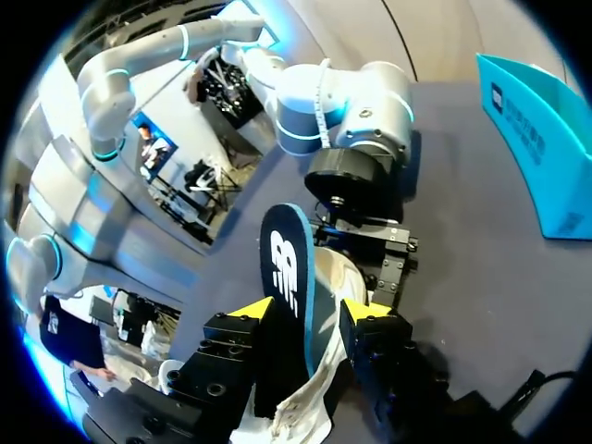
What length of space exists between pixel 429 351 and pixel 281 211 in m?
0.195

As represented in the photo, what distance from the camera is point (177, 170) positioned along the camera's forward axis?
218.5 centimetres

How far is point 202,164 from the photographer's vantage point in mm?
2075

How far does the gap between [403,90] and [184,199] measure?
102.34 inches

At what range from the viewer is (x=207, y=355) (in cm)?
6.0

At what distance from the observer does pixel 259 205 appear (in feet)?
1.393

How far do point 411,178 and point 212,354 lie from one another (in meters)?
0.315

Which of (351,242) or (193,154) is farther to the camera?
(193,154)

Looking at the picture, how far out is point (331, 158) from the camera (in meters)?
0.144

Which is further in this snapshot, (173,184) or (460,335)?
(173,184)

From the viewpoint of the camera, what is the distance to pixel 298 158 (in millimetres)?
460

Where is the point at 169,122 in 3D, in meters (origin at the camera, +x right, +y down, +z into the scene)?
(-1.962, -1.486, 1.930)

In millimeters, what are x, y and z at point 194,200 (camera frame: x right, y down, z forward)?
(-1540, -371, 2298)

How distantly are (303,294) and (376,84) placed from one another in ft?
0.873

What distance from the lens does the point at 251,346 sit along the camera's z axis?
2.70 inches

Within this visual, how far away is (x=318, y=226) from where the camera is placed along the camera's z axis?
0.219 m

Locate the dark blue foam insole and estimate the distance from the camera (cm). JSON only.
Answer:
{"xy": [289, 273], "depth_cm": 11.7}
